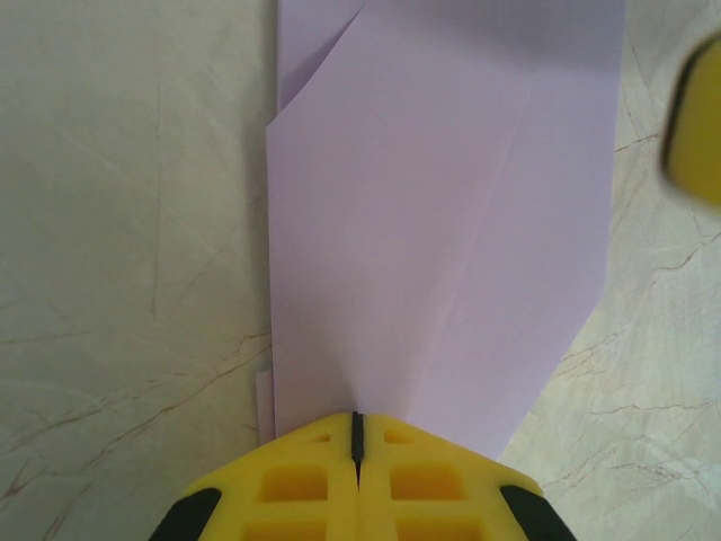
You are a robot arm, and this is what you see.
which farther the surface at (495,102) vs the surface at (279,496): The surface at (495,102)
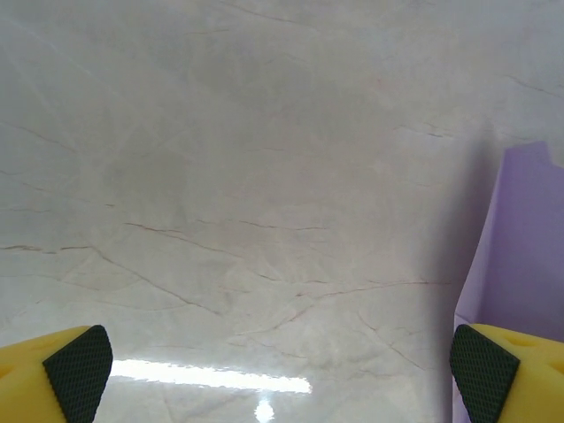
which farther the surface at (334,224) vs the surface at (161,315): The surface at (334,224)
